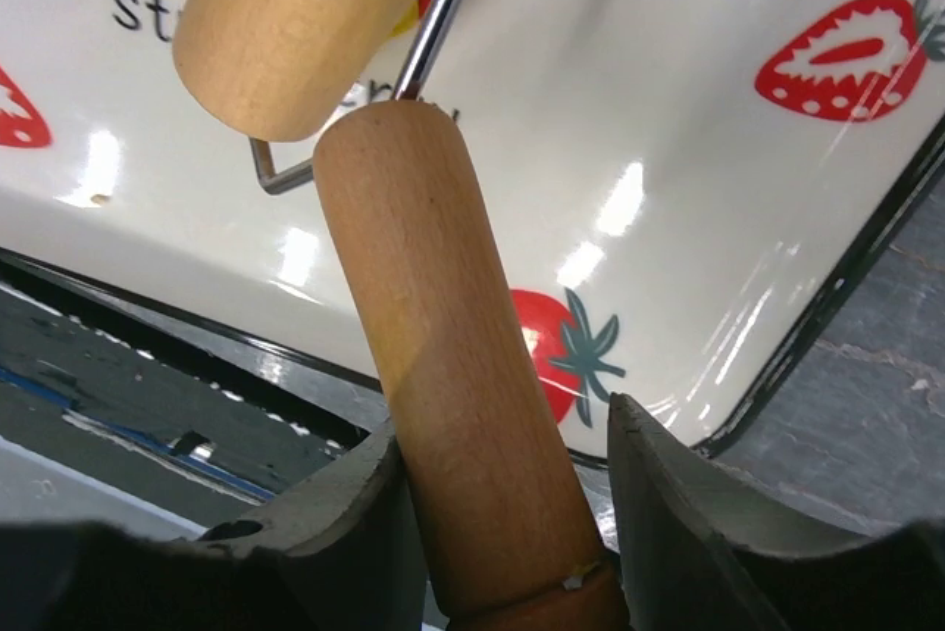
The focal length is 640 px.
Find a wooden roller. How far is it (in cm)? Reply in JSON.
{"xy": [525, 581], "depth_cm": 9.4}
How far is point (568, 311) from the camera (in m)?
0.221
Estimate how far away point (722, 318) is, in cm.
21.2
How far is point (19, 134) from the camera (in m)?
0.219
